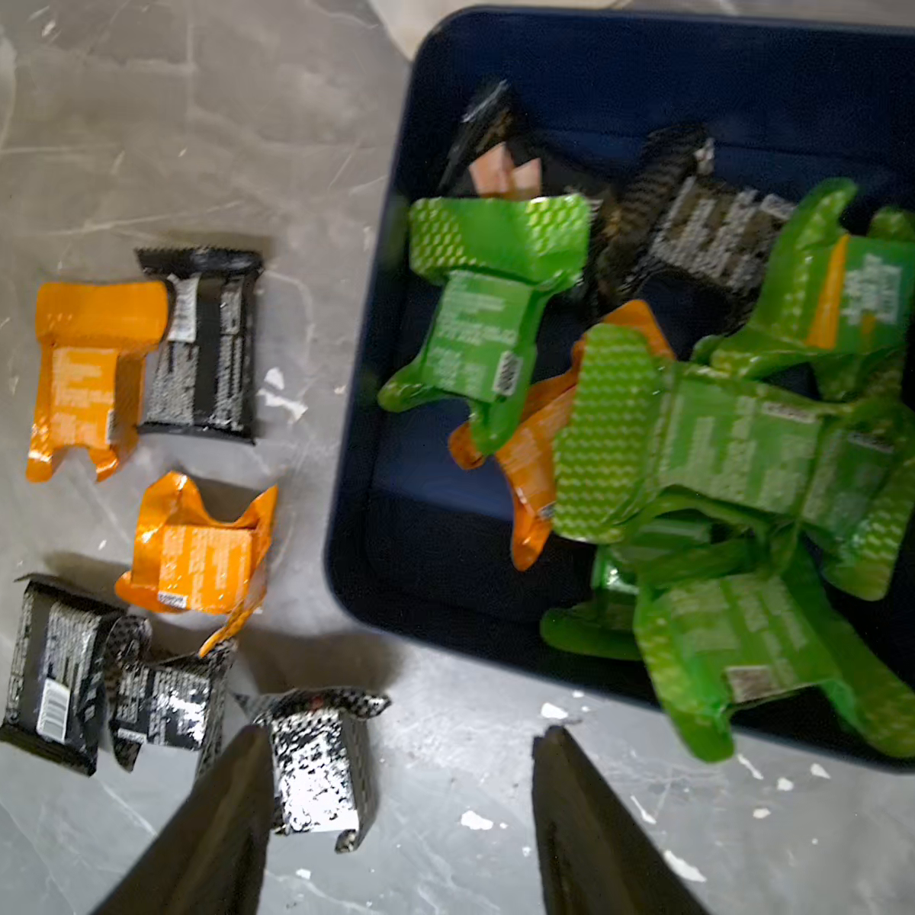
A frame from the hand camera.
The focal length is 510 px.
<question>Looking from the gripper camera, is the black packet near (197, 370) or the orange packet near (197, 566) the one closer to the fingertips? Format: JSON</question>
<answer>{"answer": "orange packet"}</answer>
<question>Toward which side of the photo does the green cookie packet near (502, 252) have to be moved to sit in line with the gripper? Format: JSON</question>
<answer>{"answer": "left"}</answer>
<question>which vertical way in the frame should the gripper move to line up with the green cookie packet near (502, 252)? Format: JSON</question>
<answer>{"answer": "up"}</answer>
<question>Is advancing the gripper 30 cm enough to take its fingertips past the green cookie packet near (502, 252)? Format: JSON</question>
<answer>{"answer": true}</answer>
